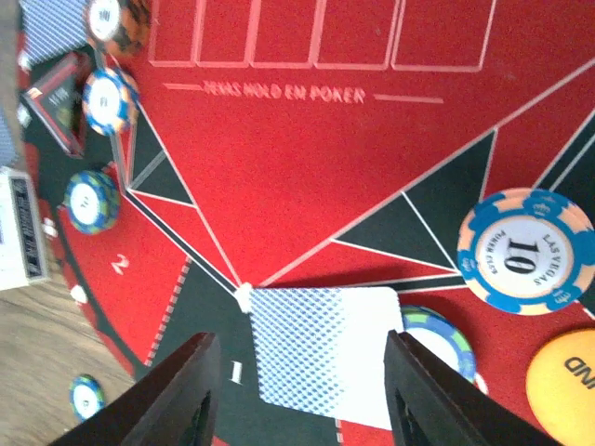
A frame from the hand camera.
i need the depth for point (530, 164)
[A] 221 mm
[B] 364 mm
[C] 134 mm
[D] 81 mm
[C]
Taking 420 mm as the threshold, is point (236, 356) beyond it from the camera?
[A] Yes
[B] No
[B]
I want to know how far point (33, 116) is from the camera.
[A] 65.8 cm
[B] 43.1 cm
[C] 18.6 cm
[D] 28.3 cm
[D]
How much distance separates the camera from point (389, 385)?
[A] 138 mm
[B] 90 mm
[B]
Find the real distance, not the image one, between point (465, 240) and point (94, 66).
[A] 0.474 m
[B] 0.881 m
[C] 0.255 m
[C]
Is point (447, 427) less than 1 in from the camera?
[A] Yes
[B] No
[B]
